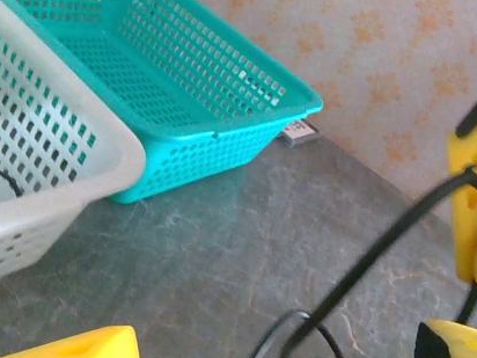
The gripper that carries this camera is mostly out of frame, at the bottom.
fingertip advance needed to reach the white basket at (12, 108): 23.3 cm
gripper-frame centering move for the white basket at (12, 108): left by 18.5 cm; down by 2.1 cm
